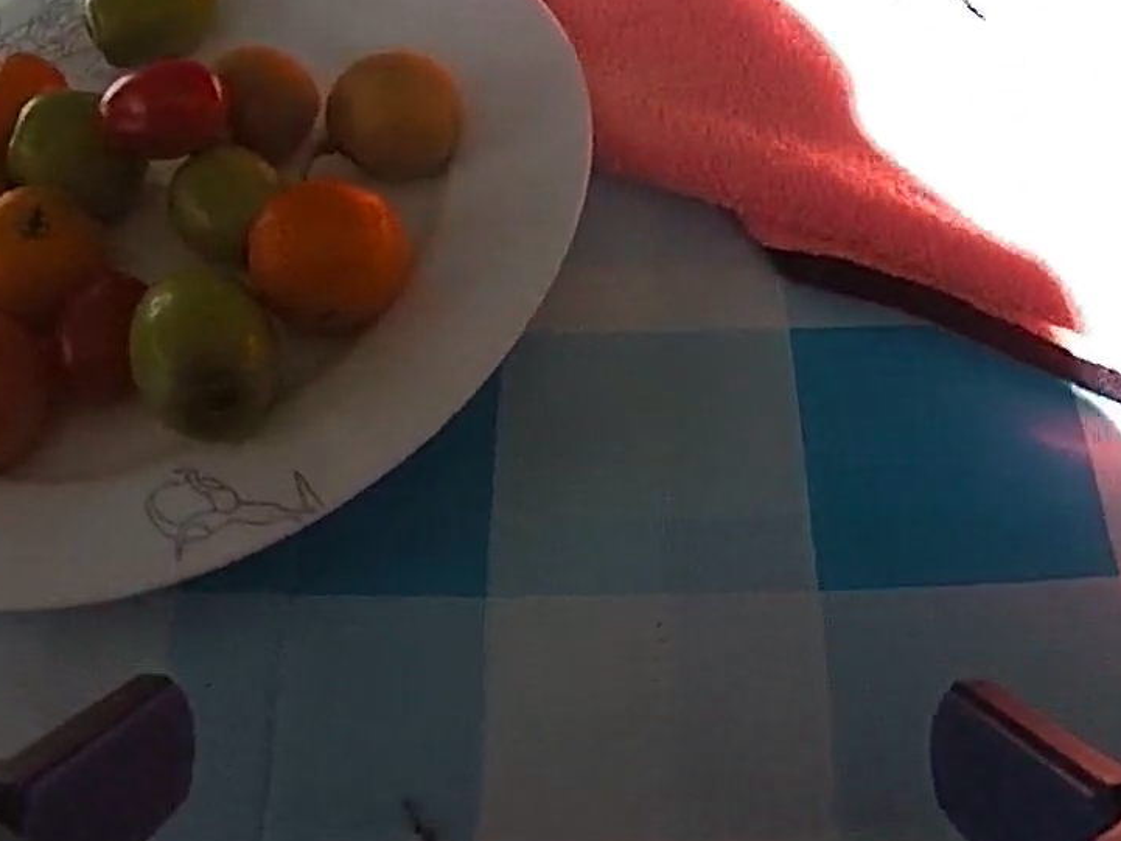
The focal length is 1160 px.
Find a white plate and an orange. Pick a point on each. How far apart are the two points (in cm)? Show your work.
White plate: pixel (122, 504), depth ≈ 19.7 cm
Orange: pixel (328, 252), depth ≈ 20.3 cm
Gap in the image plane ≈ 5.8 cm
Depth gap = 20.3 − 19.7 = 0.6 cm
Total distance = √(gap in the image plane² + depth gap²) = √(5.8² + 0.6²) = 5.8 cm
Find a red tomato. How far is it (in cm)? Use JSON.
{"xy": [156, 112], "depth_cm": 22.0}
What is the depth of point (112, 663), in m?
0.191
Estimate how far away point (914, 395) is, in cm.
21.3
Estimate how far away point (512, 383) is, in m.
0.221
